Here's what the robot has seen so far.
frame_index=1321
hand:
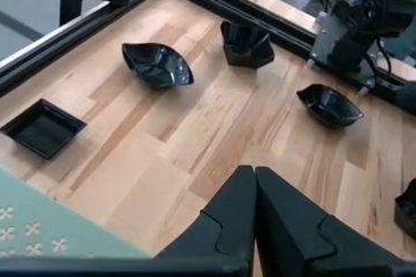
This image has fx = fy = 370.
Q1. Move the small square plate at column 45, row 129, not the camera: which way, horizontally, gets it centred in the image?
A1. Right

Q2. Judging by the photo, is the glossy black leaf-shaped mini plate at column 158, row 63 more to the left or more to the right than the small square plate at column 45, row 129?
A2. Right

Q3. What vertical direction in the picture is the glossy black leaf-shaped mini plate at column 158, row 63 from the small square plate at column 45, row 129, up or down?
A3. Up

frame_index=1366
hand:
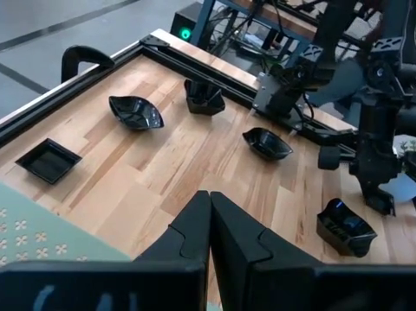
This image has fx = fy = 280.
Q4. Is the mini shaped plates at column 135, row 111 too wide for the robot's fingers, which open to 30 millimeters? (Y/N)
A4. Y

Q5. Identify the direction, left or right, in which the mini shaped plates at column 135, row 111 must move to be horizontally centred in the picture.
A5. Right

